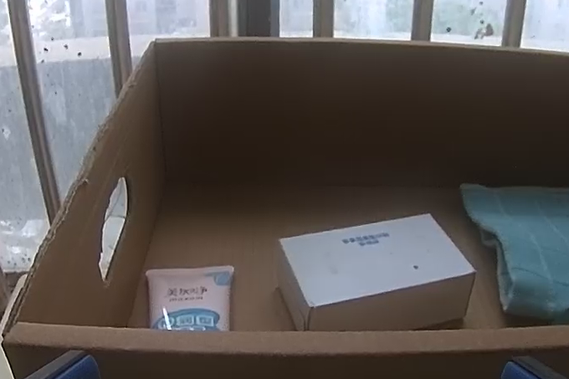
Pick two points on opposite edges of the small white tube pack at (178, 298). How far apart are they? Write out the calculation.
Actual span ≈ 4.6 cm
Edge pixels: (148, 298), (230, 298)
Apparent span = 230 - 148 = 82 px
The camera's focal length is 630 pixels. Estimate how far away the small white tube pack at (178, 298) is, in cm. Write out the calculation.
Distance from the camera = focal length × actual span / apparent span = 630 × 4.6 / 82 = 35.3 cm
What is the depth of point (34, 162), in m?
0.78
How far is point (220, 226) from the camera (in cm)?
42.5
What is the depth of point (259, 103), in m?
0.43
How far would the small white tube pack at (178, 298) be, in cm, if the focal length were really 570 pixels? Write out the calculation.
Distance from the camera = focal length × actual span / apparent span = 570 × 4.6 / 82 = 32.0 cm
